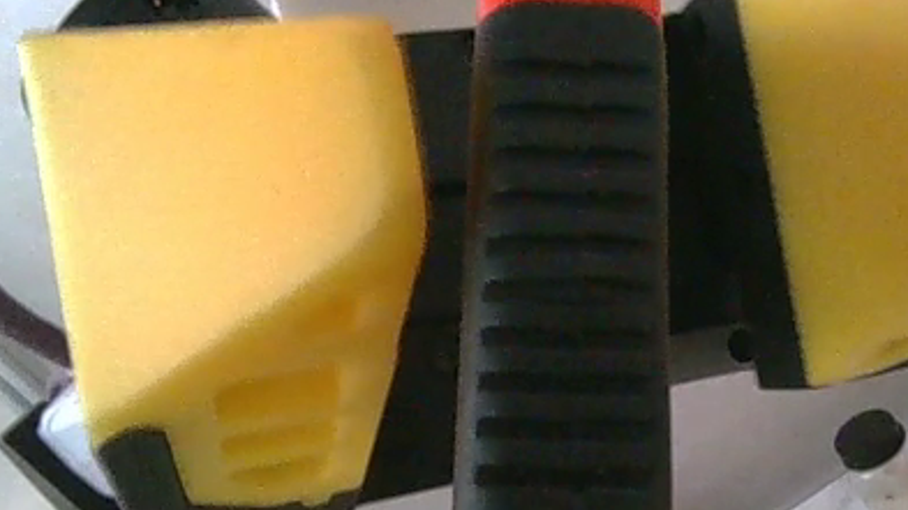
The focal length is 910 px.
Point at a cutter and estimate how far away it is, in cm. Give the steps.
Position in the image: (564, 347)
Opposite edges: (460, 369), (666, 369)
Size in the image = 666 − 460 = 206 px
Actual size ≈ 1.4 cm
Depth = focal length × actual size / size in the image = 910 × 1.4 / 206 = 6.2 cm
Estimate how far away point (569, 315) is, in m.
0.063
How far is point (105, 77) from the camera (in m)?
0.062
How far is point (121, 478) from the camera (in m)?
0.076
